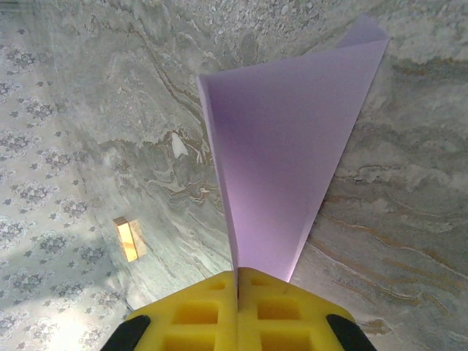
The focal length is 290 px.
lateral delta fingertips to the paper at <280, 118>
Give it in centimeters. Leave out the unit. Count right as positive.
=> 1.6
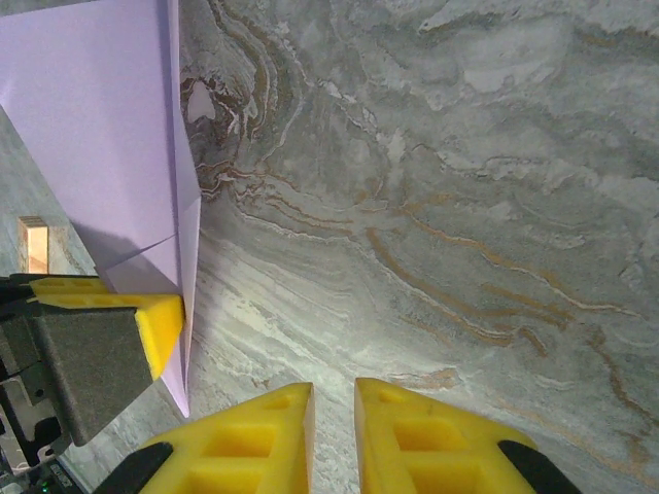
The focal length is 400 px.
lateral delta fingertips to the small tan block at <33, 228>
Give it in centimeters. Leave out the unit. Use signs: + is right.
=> -24.7
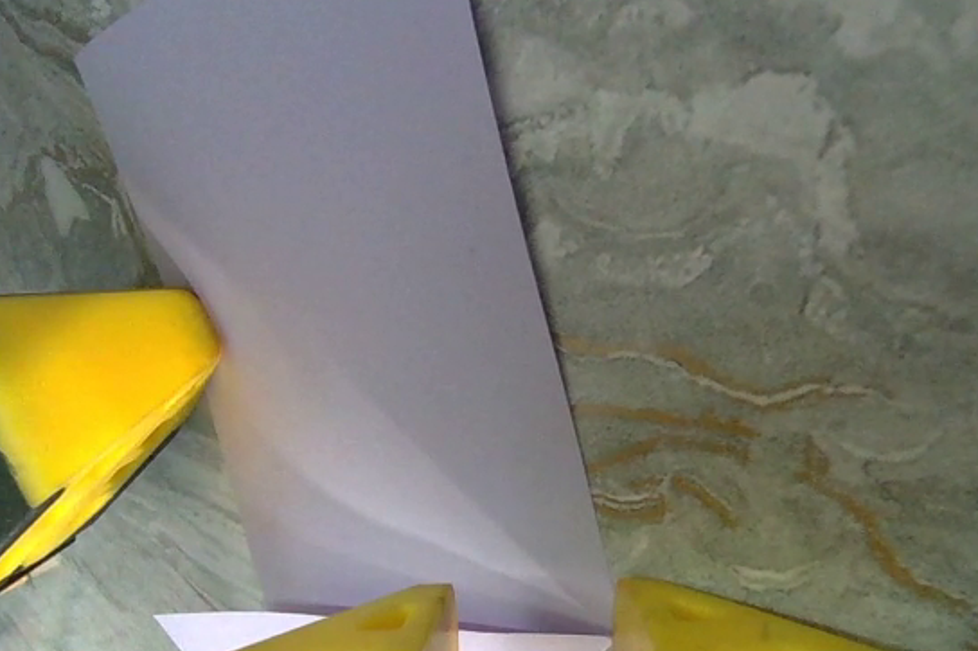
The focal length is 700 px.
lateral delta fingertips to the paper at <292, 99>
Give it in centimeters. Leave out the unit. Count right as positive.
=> -3.5
